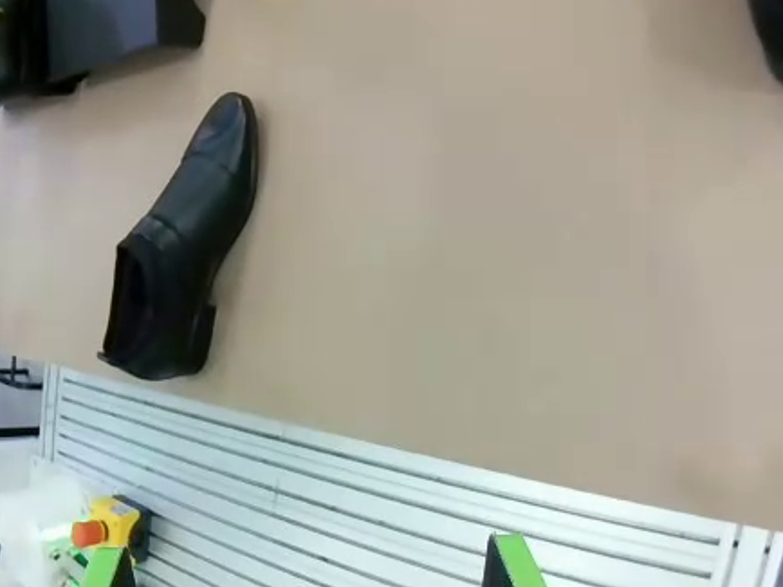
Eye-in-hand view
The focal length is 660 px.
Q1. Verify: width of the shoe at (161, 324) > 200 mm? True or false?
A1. false

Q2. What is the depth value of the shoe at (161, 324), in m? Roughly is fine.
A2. roughly 0.55 m

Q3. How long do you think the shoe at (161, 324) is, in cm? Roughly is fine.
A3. roughly 27 cm

